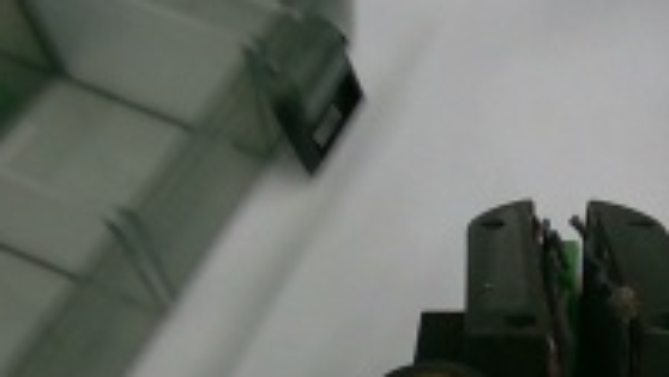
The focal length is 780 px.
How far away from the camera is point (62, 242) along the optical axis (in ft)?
0.576

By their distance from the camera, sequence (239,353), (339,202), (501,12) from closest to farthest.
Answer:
1. (239,353)
2. (339,202)
3. (501,12)

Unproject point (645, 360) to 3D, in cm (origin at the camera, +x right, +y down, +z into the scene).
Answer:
(3.0, 1.7, 7.1)

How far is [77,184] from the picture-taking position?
8.20 inches

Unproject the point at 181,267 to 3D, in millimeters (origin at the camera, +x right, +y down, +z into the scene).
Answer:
(-33, 18, 183)

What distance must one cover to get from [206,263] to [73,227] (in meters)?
0.036

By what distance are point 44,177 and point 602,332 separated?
163mm

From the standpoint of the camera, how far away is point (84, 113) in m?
0.219

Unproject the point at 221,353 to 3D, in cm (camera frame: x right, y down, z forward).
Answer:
(-2.4, 3.7, 18.0)

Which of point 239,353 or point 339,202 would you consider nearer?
point 239,353

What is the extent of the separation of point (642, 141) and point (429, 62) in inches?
2.52

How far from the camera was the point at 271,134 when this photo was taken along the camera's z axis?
0.647ft

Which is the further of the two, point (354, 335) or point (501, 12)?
point (501, 12)

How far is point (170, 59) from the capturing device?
19.4cm

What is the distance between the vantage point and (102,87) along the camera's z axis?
22.1 centimetres

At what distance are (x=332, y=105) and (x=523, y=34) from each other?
0.227ft

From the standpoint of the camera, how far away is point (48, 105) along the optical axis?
0.725 ft

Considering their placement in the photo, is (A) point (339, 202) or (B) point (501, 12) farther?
(B) point (501, 12)

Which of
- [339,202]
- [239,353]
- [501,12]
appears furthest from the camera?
[501,12]

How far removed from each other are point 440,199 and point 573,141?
42 millimetres

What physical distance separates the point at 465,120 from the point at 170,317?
0.091 m

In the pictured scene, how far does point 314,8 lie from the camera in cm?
19.1

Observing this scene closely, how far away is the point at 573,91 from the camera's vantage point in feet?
0.713
